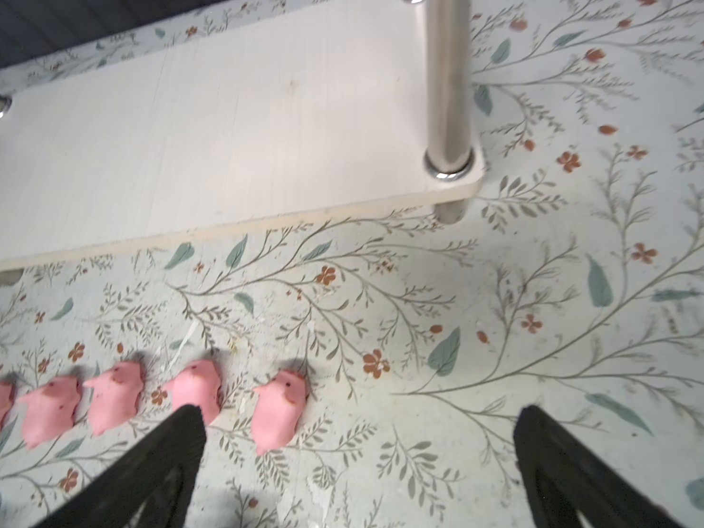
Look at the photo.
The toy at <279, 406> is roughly 0.03 m across.
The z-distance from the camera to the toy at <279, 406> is 0.21 m.
